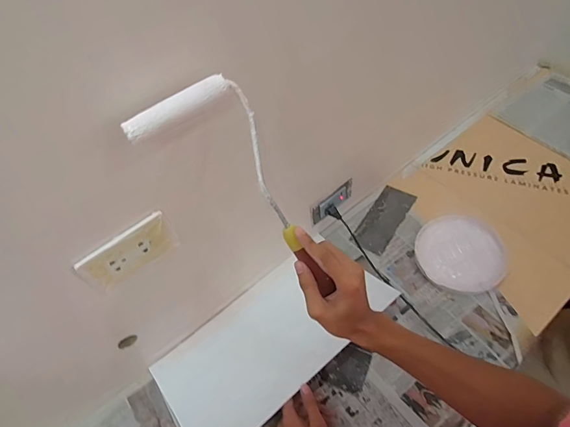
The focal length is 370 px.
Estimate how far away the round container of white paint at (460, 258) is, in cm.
76.8
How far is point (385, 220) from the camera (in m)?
0.84
